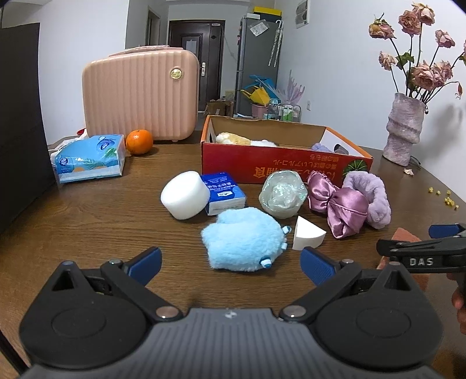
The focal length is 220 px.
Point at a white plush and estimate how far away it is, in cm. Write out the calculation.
Location: (185, 195)
Opposite edges: (166, 207), (204, 183)
Size in the image = √((204 - 166)² + (207 - 183)²) = 45 px
Physical size ≈ 5.6 cm
Distance = focal length · physical size / size in the image = 220 · 5.6 / 45 = 27.4 cm
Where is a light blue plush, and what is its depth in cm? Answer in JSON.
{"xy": [243, 237], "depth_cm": 20.8}
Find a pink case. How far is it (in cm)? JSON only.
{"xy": [146, 87], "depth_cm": 43.8}
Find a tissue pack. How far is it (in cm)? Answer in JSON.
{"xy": [98, 155], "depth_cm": 33.3}
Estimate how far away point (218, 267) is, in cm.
20.7
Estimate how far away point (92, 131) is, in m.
0.47
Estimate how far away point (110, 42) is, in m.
1.85
